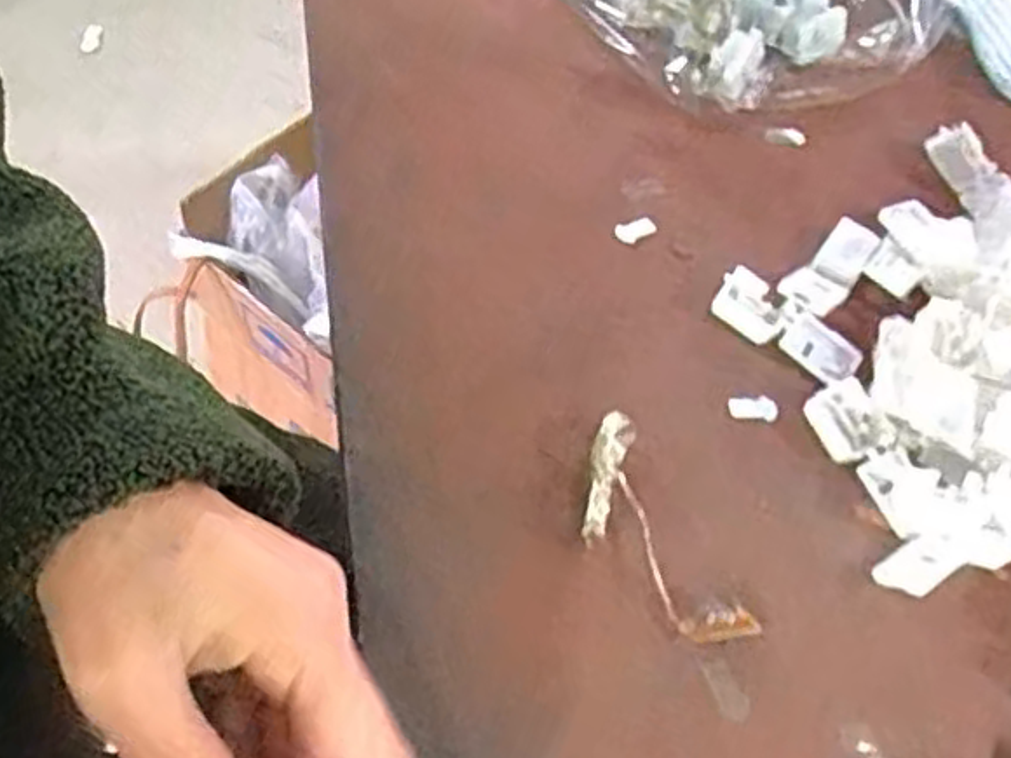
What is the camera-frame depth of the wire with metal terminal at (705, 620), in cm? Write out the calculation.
Edge pixels: (605, 414), (746, 638)
Actual span parallel to the image plane ≈ 8.5 cm
Span in the image = sqrt((746 - 605)^2 + (638 - 414)^2) = 265 px
Focal length ≈ 1050 px
Depth = focal length * actual span / span in the image = 1050 * 8.5 / 265 = 33.7 cm
